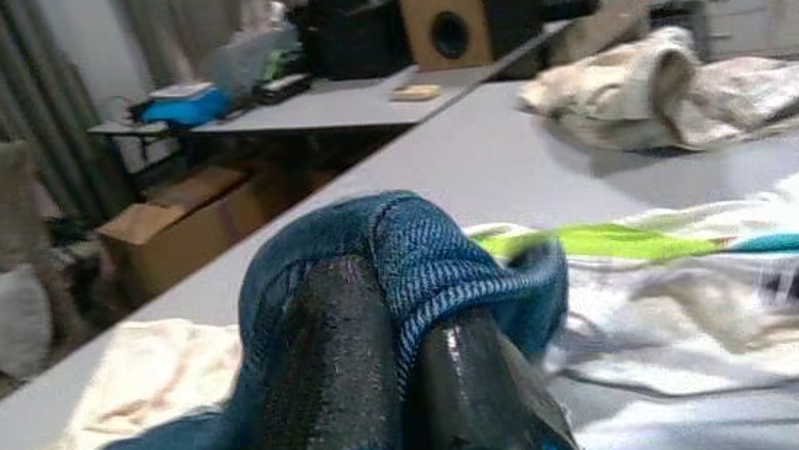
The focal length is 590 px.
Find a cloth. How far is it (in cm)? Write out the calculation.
Position in the image: (645, 93)
Edge pixels: (660, 29), (660, 146)
Apparent span = 146 − 29 = 117 px
Actual span ≈ 13.7 cm
Depth = focal length × actual span ÷ apparent span = 590 × 13.7 ÷ 117 = 69.1 cm
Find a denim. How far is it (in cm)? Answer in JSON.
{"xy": [435, 273], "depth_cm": 7.8}
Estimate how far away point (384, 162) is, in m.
0.95
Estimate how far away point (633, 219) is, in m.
0.57
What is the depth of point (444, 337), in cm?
6.8
